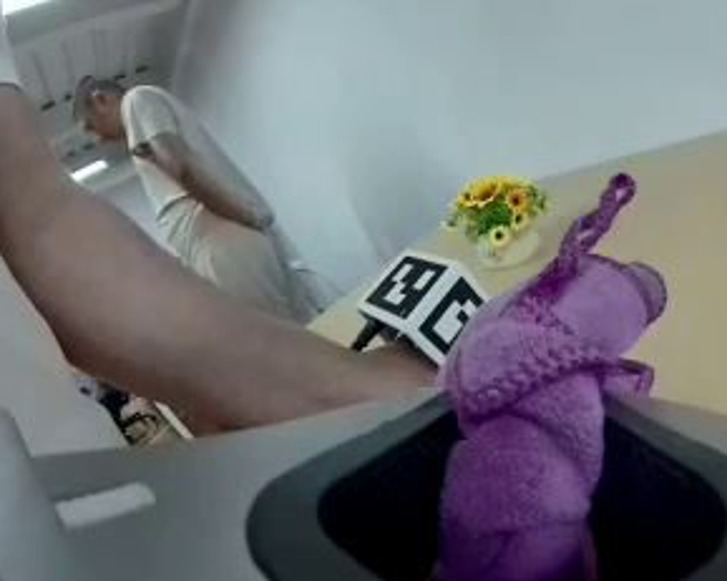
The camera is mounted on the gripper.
1. which is nearer, the spot at pixel x=713, y=152 or the spot at pixel x=504, y=137
A. the spot at pixel x=504, y=137
B. the spot at pixel x=713, y=152
B. the spot at pixel x=713, y=152
2. Along the viewing direction, how far away is the spot at pixel x=446, y=3?
A. 59.3 in
B. 37.8 in
B. 37.8 in
3. Tell me which of the spot at pixel x=486, y=257 and the spot at pixel x=685, y=335 sits nearer to the lens.
A. the spot at pixel x=685, y=335
B. the spot at pixel x=486, y=257
A. the spot at pixel x=685, y=335
4. how far is it the spot at pixel x=504, y=137 to the spot at pixel x=486, y=257
A. 24.3 in
B. 115.0 in
C. 250.3 in
D. 52.9 in
A. 24.3 in
5. depth check: the spot at pixel x=720, y=222 vs the spot at pixel x=537, y=99, which is farther
A. the spot at pixel x=537, y=99
B. the spot at pixel x=720, y=222
A. the spot at pixel x=537, y=99
